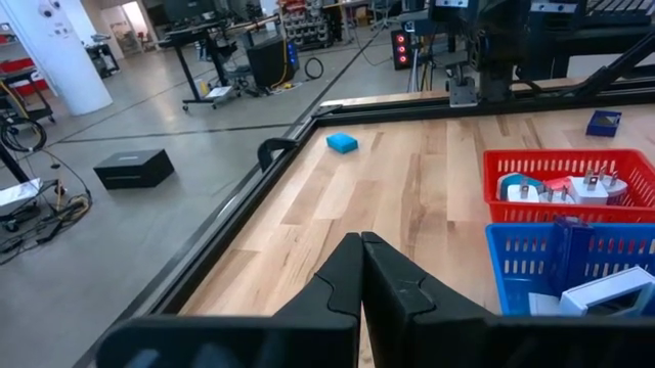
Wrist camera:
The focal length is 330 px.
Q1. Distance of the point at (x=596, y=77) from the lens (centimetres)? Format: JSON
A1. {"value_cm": 56}

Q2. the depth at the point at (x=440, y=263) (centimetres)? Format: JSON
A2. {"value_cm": 34}

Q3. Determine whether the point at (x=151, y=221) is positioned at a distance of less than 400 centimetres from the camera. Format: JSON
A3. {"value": true}

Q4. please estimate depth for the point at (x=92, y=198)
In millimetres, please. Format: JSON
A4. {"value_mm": 2582}

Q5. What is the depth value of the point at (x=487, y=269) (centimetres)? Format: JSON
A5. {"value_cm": 33}

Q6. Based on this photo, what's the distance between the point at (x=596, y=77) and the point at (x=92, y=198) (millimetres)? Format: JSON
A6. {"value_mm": 3094}

